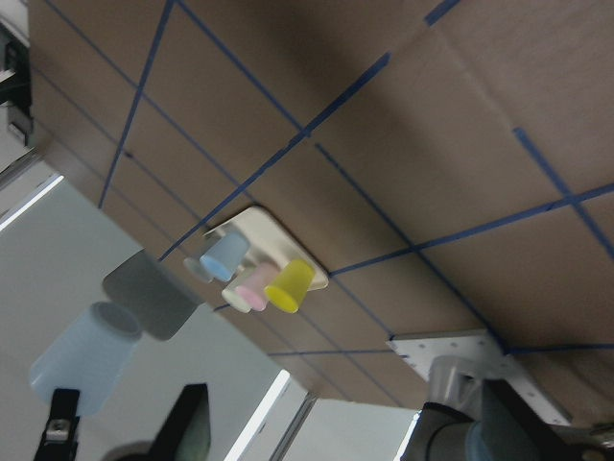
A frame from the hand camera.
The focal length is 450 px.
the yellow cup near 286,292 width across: 6.3 centimeters
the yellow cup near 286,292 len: 10.7 centimeters
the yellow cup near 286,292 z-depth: 84.2 centimeters
